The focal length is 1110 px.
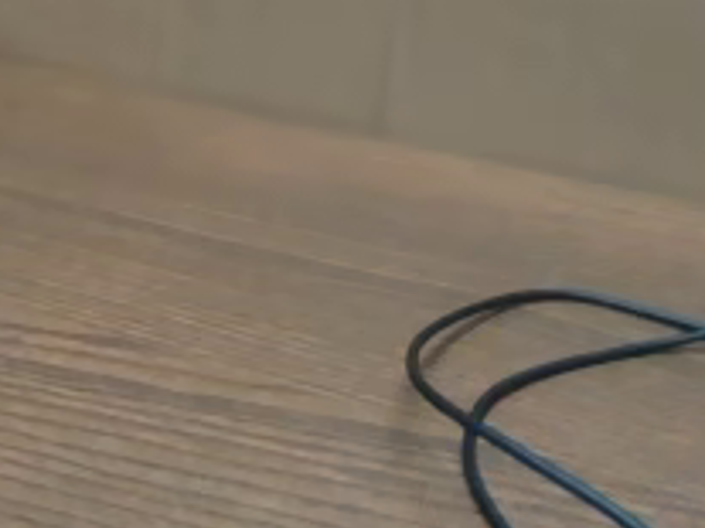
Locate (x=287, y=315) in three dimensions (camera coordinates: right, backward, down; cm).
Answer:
(-2.9, -48.0, 2.1)

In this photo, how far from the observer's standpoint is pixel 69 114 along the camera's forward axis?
25.41 inches

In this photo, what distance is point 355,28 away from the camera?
2.096 ft

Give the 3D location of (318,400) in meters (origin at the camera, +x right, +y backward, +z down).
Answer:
(-0.014, -0.430, 0.051)

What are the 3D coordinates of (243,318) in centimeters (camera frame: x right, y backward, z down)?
(-4.7, -47.4, 2.2)

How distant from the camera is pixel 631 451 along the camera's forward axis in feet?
1.390

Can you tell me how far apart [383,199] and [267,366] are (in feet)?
0.546

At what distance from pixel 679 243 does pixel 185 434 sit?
0.964 feet

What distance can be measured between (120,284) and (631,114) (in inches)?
11.82

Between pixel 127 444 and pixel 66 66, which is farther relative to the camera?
pixel 66 66

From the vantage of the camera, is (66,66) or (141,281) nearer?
(141,281)

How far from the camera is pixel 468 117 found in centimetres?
64.2

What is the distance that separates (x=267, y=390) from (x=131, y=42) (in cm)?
33.1

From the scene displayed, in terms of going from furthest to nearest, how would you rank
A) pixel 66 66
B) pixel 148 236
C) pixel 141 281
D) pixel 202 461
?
pixel 66 66
pixel 148 236
pixel 141 281
pixel 202 461

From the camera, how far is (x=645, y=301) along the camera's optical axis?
520 mm

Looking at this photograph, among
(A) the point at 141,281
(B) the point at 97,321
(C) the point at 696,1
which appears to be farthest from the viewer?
(C) the point at 696,1

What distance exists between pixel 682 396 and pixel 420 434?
0.375 ft

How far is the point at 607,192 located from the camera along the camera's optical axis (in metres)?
0.623

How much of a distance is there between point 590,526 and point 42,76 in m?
0.461

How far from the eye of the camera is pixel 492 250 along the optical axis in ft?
1.800

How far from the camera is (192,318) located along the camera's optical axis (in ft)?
1.541

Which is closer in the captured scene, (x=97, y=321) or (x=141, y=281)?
(x=97, y=321)

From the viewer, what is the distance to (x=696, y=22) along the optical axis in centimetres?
58.3
